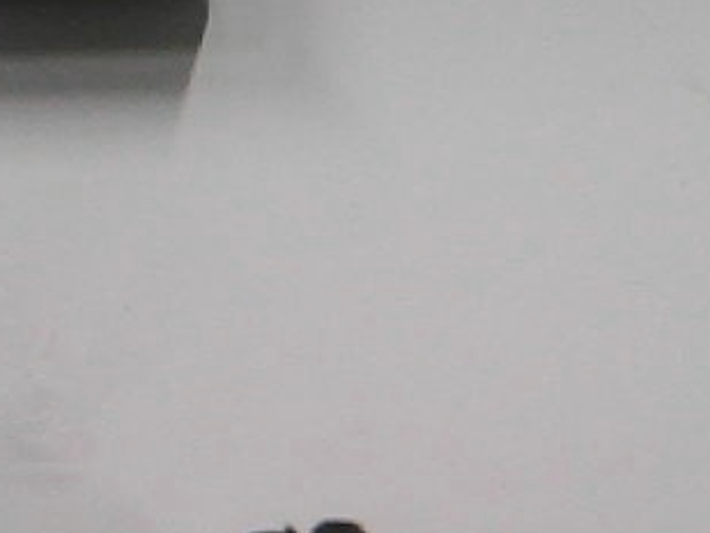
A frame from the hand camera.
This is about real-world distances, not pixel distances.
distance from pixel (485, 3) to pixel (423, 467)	24.2 centimetres
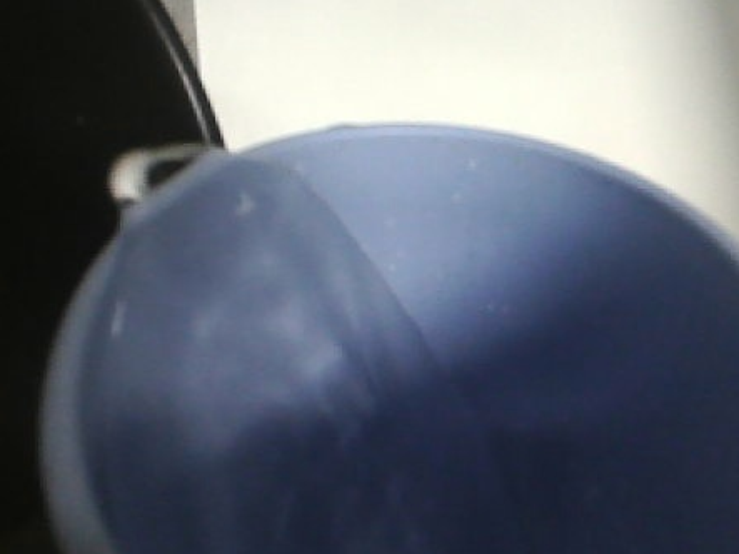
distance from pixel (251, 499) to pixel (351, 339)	3.0 centimetres
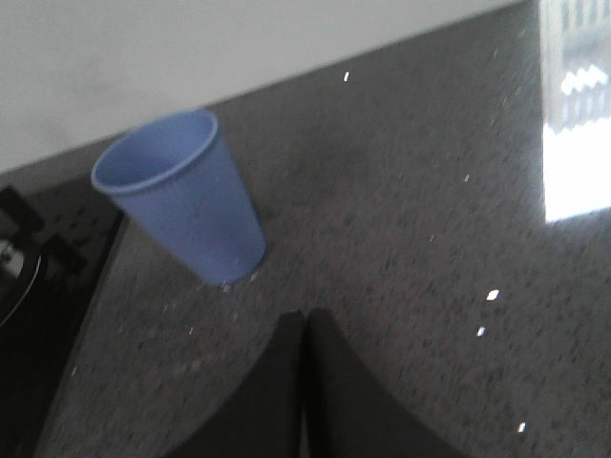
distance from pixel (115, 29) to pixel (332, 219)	36.2 centimetres
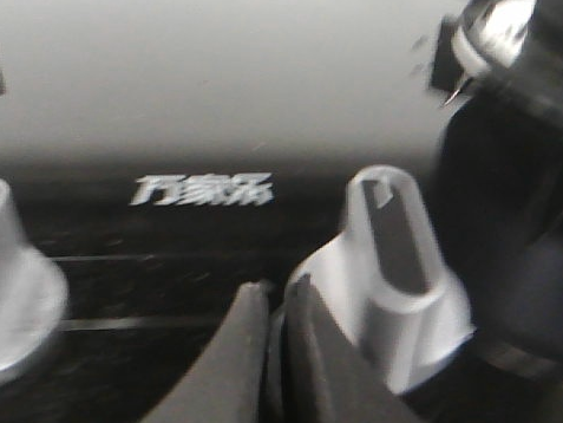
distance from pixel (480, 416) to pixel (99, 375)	9.5 centimetres
